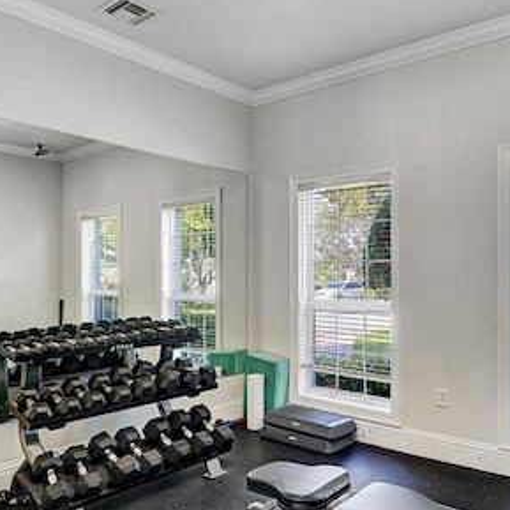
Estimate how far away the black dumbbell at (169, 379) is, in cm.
318.8
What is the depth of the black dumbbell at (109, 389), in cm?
297.9
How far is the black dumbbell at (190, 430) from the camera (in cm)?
306.3
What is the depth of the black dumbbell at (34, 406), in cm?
268.9
